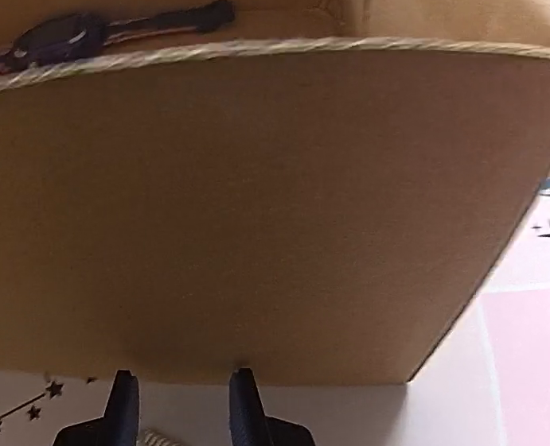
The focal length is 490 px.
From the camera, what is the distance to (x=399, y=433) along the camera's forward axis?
129 millimetres

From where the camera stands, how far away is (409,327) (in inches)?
4.44

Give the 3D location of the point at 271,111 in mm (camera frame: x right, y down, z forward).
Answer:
(0, -15, 66)

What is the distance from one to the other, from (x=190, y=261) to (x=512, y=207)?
61 millimetres

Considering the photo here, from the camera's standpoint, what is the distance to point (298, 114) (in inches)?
2.60

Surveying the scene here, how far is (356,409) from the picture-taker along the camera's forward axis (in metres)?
0.14

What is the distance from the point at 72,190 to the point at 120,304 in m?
0.04

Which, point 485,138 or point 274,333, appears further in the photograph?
point 274,333

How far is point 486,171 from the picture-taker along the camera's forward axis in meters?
0.07

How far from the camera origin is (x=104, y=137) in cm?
6.8

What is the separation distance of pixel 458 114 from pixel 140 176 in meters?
0.05

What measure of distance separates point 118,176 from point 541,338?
0.466ft

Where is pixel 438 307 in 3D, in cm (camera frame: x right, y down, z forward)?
(3.7, 1.8, 10.6)

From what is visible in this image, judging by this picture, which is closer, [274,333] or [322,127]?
[322,127]

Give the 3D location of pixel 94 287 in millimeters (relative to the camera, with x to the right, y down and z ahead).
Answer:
(-38, 13, 99)

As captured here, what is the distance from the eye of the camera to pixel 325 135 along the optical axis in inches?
2.72

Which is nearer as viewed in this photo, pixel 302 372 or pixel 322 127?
pixel 322 127

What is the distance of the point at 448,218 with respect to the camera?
0.08m

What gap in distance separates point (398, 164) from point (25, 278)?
0.08 meters

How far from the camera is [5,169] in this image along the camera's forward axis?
7.2 centimetres

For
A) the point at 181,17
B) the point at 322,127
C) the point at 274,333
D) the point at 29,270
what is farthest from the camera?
the point at 181,17

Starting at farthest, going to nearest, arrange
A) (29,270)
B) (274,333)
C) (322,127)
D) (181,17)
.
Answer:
(181,17) > (274,333) > (29,270) > (322,127)
